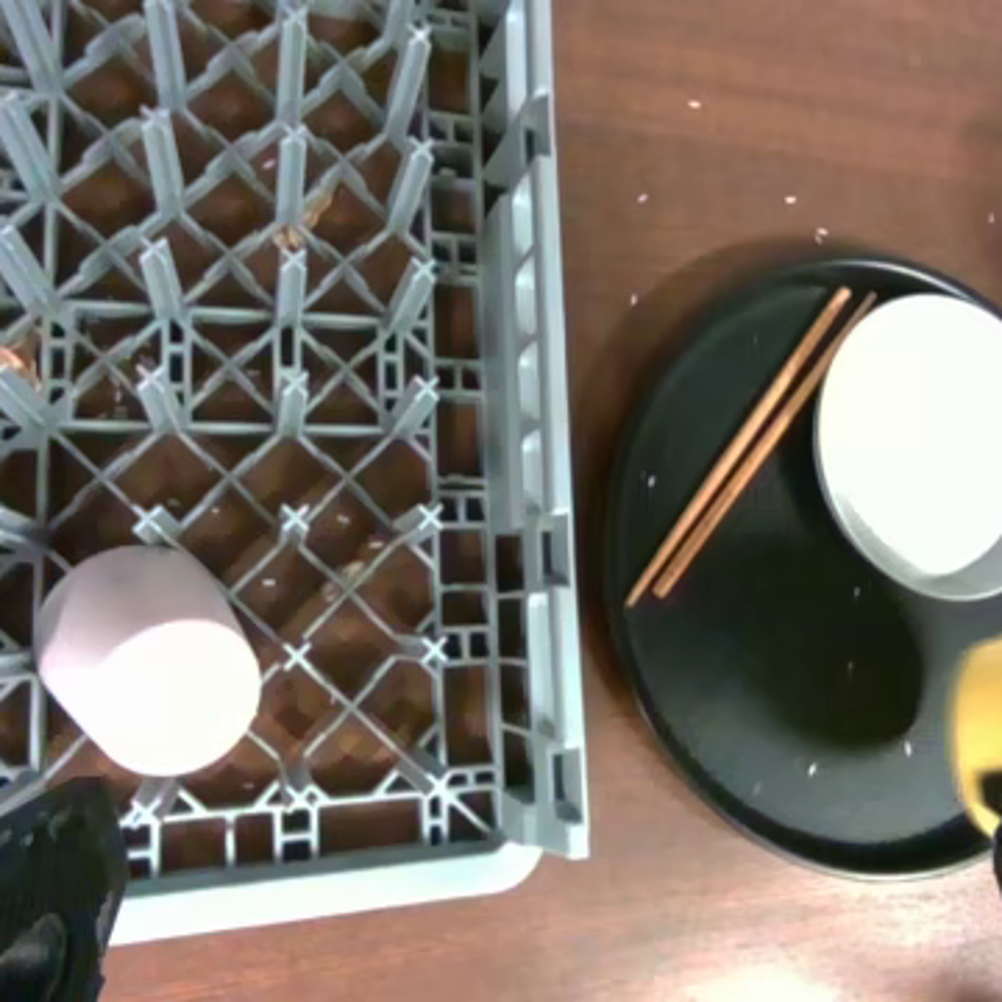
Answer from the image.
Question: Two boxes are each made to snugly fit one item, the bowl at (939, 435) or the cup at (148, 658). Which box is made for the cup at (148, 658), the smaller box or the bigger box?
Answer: the smaller box

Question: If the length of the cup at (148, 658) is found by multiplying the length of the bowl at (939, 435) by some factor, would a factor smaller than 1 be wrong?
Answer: no

